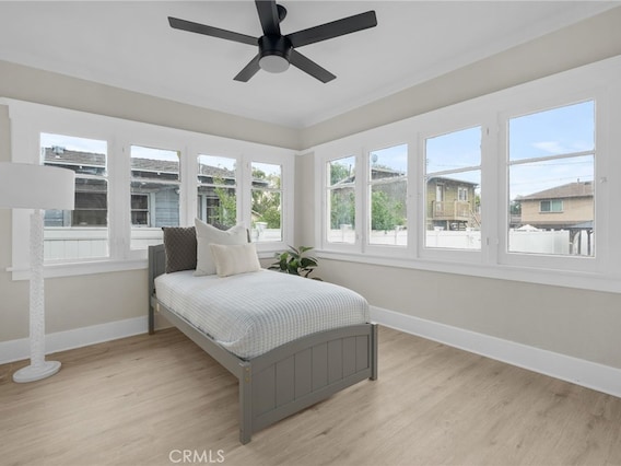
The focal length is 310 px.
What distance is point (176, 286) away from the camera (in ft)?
8.80

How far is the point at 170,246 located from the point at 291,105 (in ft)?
7.54

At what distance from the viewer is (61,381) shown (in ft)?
7.41

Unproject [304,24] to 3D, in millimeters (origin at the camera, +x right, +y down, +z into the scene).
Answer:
(-49, -1555, 2344)

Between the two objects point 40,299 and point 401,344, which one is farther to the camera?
point 401,344

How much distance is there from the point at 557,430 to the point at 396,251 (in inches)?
78.2

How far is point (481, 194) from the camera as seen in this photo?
286cm

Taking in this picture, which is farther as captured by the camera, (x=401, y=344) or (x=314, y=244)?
(x=314, y=244)

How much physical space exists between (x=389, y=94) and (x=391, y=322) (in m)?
2.54

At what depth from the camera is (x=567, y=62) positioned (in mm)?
2393

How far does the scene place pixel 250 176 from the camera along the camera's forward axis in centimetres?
418

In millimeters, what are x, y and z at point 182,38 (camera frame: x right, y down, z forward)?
(-1042, -1567, 2492)

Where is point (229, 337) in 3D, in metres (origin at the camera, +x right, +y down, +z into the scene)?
(-0.49, 0.62, 1.84)

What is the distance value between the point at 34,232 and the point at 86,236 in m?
0.64

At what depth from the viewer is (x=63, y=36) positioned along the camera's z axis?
2.42 m

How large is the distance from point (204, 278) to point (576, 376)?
298 cm

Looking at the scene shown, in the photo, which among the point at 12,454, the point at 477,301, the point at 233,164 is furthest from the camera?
the point at 233,164

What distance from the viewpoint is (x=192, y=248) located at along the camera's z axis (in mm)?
3203

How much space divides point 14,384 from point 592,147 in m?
4.50

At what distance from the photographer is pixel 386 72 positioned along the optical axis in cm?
318

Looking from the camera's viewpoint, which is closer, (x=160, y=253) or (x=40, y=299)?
(x=40, y=299)

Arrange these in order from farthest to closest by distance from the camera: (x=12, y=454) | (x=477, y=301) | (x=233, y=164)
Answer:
(x=233, y=164)
(x=477, y=301)
(x=12, y=454)

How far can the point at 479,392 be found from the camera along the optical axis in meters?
2.23
